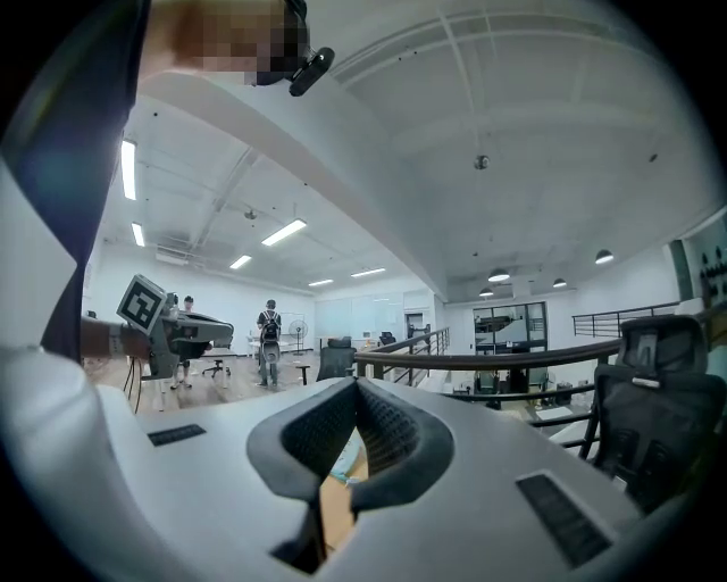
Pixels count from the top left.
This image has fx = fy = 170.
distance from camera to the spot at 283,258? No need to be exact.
approximately 5.3m
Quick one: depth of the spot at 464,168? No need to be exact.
approximately 2.1m
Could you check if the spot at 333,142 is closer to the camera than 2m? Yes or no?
yes
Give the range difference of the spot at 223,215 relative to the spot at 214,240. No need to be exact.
approximately -0.8m
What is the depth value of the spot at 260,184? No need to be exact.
approximately 2.4m
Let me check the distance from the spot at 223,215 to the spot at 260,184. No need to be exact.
approximately 1.3m
